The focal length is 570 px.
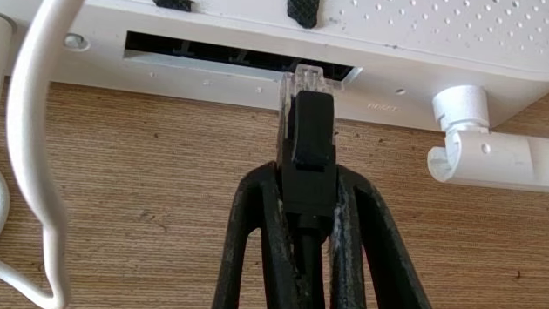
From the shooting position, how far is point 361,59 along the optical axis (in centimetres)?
15.3

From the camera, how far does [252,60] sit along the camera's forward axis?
0.16 meters

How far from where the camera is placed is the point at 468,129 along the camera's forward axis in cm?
16.5

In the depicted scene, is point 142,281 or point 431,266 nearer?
point 142,281

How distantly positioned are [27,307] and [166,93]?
0.07 m

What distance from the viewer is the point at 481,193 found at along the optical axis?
0.18m

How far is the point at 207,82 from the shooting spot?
15.8 cm

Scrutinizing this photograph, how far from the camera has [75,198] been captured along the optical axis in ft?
0.47

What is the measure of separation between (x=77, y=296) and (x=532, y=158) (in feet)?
0.43

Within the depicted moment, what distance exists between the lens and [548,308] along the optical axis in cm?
17.4

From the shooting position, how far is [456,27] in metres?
0.16

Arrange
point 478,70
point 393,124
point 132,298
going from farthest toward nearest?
point 393,124 > point 478,70 > point 132,298

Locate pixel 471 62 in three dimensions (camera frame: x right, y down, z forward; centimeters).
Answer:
(5.4, -2.5, 15.9)

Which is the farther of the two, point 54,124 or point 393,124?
point 393,124

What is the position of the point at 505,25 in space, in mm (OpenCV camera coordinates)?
(66, -36, 166)

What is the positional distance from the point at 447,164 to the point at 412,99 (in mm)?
22

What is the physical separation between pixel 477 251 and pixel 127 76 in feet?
0.38

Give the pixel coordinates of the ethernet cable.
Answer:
(310, 140)
